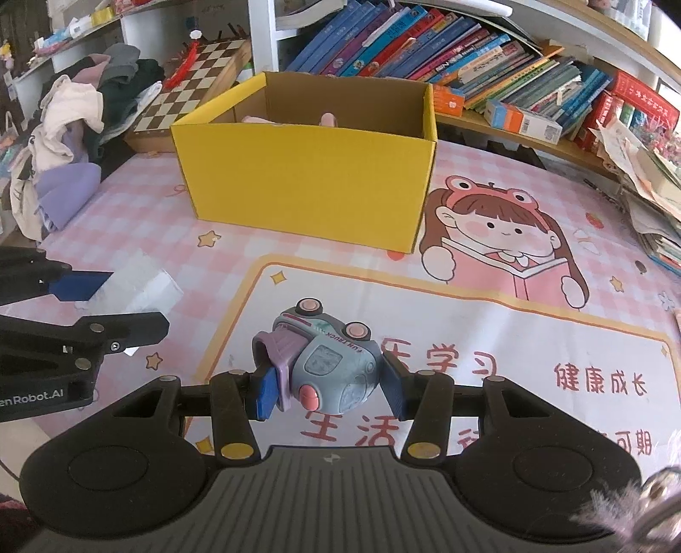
Relative to point (426, 131), point (133, 103) is further back by 0.203 m.
Out of point (501, 102) and point (227, 350), the one further from the camera is point (501, 102).
The estimated depth of point (497, 391) from the camera is 0.078 m.
Between point (514, 196) and point (318, 197), the more distant from the lens is point (514, 196).
Between point (318, 197) and point (426, 131), the distance is 0.115 m.
